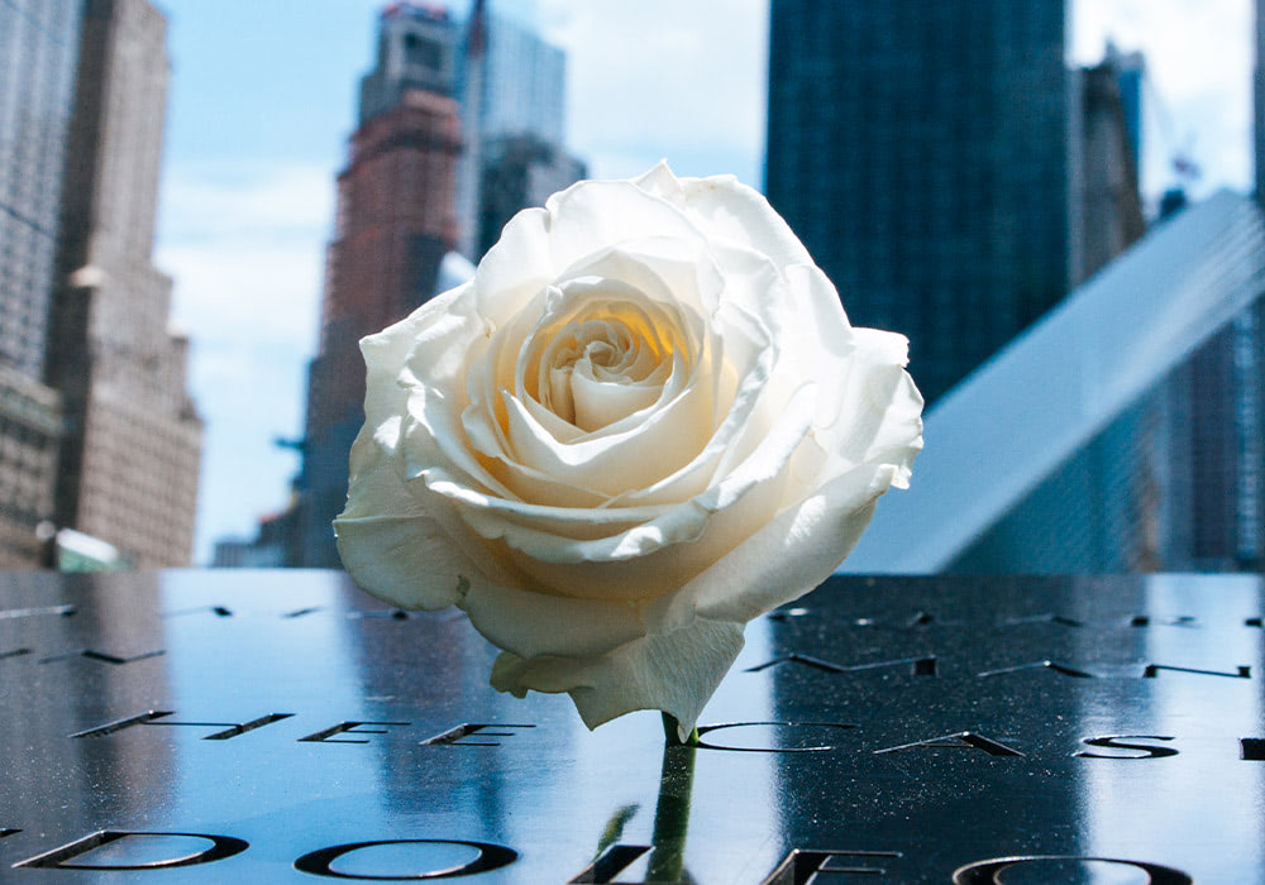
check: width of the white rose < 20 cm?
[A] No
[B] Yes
[B]
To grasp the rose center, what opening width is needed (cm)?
2.2 cm
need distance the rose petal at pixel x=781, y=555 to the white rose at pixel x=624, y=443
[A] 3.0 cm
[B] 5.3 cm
[A]
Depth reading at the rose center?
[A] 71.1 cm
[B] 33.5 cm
[B]
